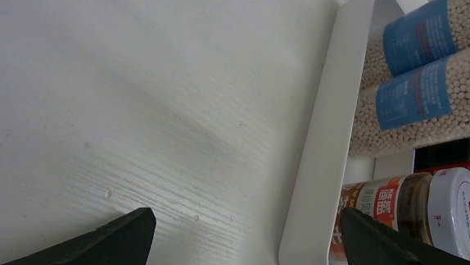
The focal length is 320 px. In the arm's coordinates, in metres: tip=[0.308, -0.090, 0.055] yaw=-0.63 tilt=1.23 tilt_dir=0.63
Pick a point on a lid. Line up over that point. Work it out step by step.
Lid: at (457, 212)
Spot straight below the gripper: (197, 222)
Error right in the image ≈ 0.102 m
Error up in the image ≈ 0.004 m
Image right, in the arm's axes = (cos(yaw), sin(yaw)) = (cos(-0.63), sin(-0.63)) = (0.808, -0.589)
Image up, in the arm's axes = (-sin(yaw), cos(yaw)) = (0.589, 0.808)
Move = error right × image right + error up × image up = 0.102 × (0.808, -0.589) + 0.004 × (0.589, 0.808) = (0.085, -0.057) m
Target = tip + move = (0.308, -0.090) + (0.085, -0.057) = (0.393, -0.147) m
Distance to move = √(0.085² + (-0.057)²) = 0.102 m
Lined up already (within 0.02 m)? 0.102 ≥ 0.02, so no
